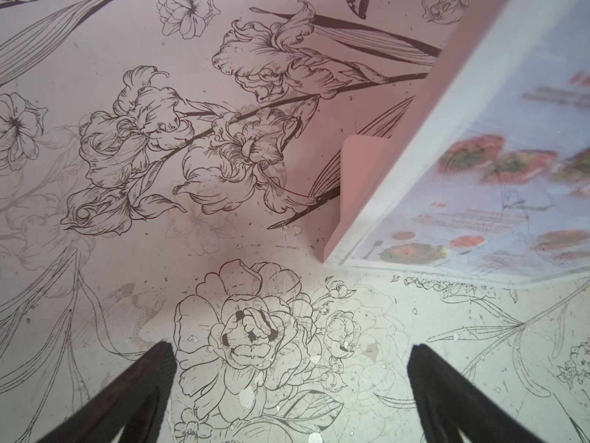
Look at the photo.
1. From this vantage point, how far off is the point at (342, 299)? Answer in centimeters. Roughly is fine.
Maybe 20 centimeters.
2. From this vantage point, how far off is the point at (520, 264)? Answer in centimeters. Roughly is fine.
Maybe 16 centimeters.
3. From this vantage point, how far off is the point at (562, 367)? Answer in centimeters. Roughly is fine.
Maybe 20 centimeters.
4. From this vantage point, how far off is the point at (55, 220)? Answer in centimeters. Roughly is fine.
Maybe 19 centimeters.
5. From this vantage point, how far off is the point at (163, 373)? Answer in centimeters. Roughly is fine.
Maybe 9 centimeters.
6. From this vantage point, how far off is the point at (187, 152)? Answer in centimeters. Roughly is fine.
Maybe 21 centimeters.
